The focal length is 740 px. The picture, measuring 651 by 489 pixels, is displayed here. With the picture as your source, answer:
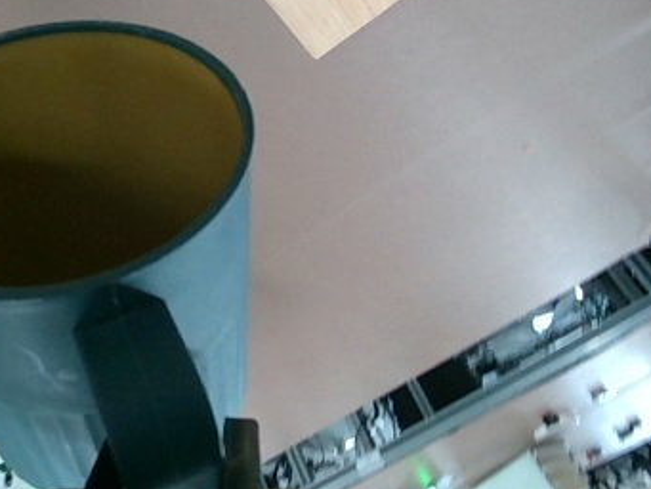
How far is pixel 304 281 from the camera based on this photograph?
1.04 metres

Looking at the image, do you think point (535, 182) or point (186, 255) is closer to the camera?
point (186, 255)

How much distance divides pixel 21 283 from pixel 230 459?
8.5 cm

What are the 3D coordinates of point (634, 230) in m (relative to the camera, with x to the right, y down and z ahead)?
(0.562, -0.029, 1.440)

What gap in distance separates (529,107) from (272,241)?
0.35 meters

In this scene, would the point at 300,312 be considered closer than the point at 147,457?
No

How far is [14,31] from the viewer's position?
0.519 ft

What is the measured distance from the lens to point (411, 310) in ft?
4.27

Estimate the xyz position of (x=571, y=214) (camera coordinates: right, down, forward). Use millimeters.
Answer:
(392, -50, 1251)

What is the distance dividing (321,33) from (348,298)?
1.909ft

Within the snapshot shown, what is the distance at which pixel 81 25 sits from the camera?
0.16m

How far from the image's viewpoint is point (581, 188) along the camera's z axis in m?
1.18

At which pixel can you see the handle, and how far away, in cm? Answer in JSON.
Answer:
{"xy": [147, 403], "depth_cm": 12.0}

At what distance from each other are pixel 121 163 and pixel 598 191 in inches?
45.08

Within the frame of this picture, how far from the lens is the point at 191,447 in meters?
0.12

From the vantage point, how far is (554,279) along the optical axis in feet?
4.88

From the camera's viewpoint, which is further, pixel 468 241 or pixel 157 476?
pixel 468 241

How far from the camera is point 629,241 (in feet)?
4.84
